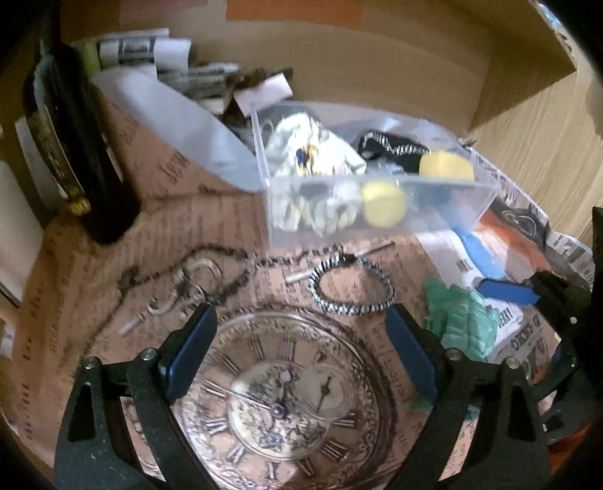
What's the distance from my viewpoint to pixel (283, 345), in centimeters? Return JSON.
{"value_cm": 13.5}
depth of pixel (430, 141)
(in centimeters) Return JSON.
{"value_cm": 27.9}
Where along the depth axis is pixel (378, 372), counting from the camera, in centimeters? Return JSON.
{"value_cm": 12.4}
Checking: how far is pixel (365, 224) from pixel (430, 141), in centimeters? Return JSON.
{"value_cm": 21.5}
